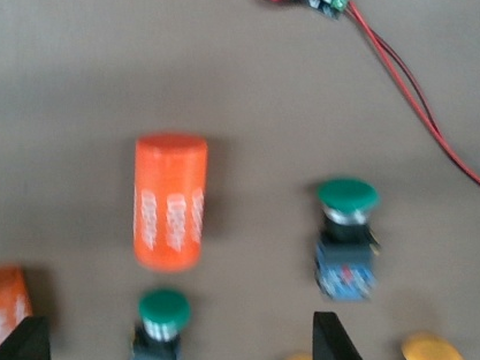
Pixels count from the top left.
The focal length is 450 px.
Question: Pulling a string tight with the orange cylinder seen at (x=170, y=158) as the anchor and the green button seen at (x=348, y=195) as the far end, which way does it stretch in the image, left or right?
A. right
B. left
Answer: A

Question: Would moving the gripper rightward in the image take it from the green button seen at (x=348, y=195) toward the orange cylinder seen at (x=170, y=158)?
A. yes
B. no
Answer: B

